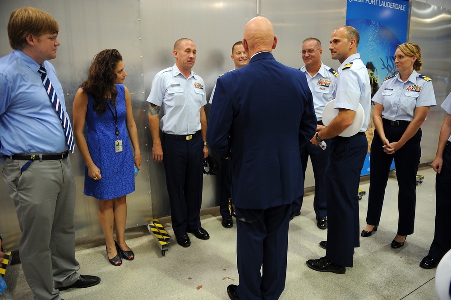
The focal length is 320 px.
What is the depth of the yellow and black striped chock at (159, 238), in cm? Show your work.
Edge pixels: (151, 220), (167, 250)
Real span ≈ 34.0 cm
Span in pixels = √((167 - 151)² + (250 - 220)²) = 34 px
Distance from the camera = focal length × real span / span in pixels = 320 × 34.0 / 34 = 320.0 cm
